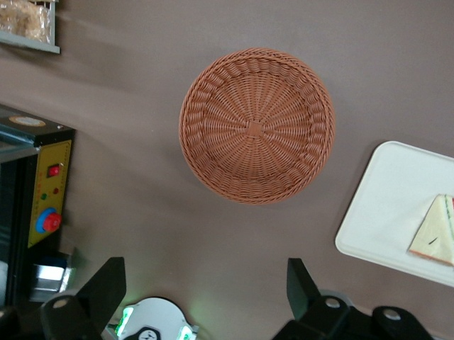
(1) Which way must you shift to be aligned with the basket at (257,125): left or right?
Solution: Right.
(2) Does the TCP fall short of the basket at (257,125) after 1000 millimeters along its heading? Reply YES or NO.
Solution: NO.
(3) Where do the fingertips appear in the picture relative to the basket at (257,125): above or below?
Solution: Below.
